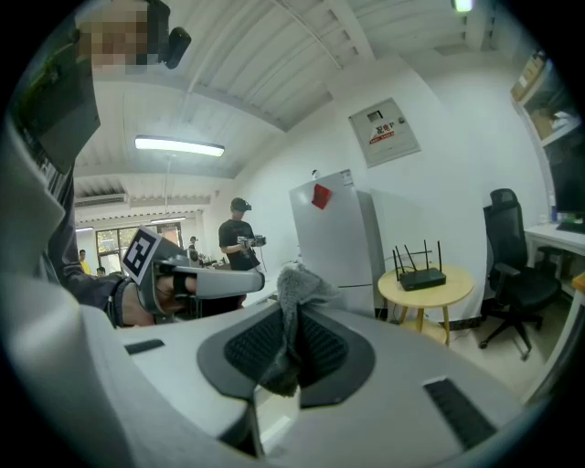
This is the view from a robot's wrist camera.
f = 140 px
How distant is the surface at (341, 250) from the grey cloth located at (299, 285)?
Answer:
97.8 cm
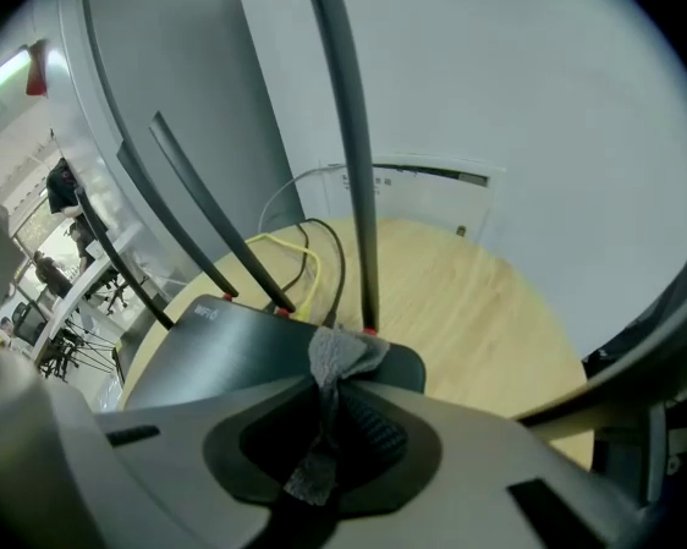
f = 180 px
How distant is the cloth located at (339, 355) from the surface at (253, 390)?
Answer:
5.0 cm
